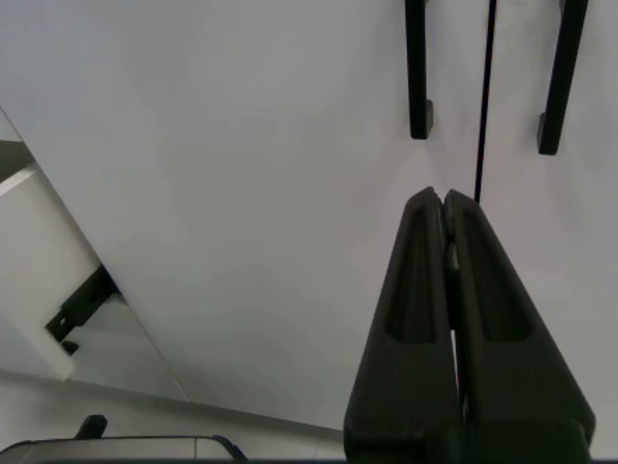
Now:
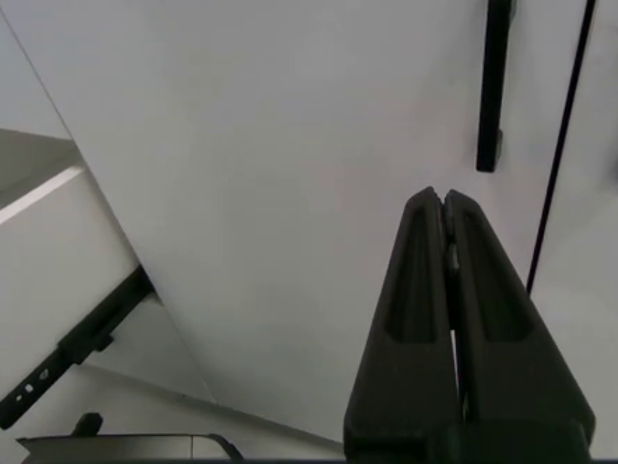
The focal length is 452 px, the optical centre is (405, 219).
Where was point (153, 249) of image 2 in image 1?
[113, 247]
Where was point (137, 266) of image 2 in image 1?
[98, 266]
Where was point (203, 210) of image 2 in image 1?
[161, 201]
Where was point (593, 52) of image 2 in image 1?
[500, 24]
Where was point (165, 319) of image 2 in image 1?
[132, 319]
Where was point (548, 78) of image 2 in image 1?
[465, 50]
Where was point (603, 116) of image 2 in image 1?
[516, 81]
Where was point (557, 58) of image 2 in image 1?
[470, 31]
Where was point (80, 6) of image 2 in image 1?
[23, 6]
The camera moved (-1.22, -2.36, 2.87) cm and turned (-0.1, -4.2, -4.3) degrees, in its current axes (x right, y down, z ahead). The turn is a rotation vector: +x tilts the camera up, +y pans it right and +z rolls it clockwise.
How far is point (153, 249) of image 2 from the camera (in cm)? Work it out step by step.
Same point in image 1: (113, 247)
Lens distortion: small
Without the rotation = (113, 247) rotated by (0.1, 4.2, 4.3) degrees = (157, 225)
Shift in y = 225 - 249 = -24 px
Pixels from centre = 225 - 219 = 6 px
Depth = (focal length * move down - pixels from centre * move ahead) / shift = (452 * (-2.36) - 6 * 2.87) / (-24) = (-1066.72 - 17.22) / (-24) = -1083.94 / (-24) = 45.2 cm
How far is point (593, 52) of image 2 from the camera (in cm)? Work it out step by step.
Same point in image 1: (500, 24)
Lens distortion: small
Without the rotation = (500, 24) rotated by (0.1, 4.2, 4.3) degrees = (550, 28)
Shift in x = 550 - 593 = -43 px
Pixels from centre = 550 - 405 = 145 px
Depth = (focal length * move right - pixels from centre * move ahead) / shift = (452 * (-1.22) - 145 * 2.87) / (-43) = (-551.44 - 416.15) / (-43) = -967.59 / (-43) = 22.5 cm
